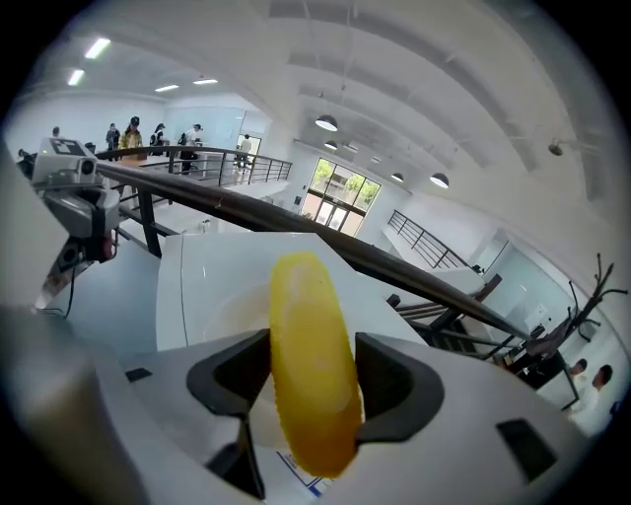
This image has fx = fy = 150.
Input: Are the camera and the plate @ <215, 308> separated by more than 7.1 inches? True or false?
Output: False
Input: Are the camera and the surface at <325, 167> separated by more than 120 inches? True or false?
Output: True
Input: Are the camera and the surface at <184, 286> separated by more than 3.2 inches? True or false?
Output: True
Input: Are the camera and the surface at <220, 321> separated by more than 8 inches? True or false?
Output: False
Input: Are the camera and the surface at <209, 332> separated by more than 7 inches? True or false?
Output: False
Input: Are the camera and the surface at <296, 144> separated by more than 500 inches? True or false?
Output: False
